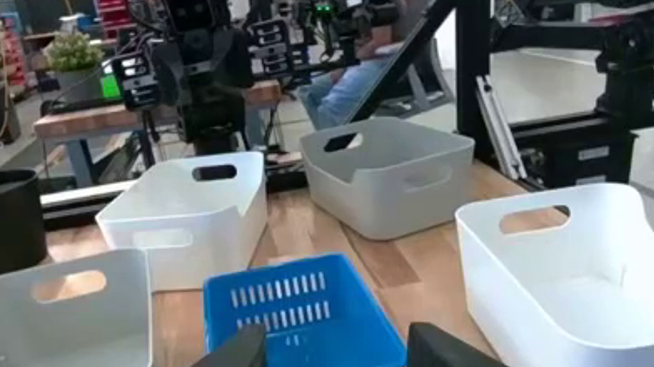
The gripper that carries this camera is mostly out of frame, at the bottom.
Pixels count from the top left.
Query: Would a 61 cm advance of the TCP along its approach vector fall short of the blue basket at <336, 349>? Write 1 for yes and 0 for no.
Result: 0
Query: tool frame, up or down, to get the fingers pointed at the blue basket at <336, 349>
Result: down
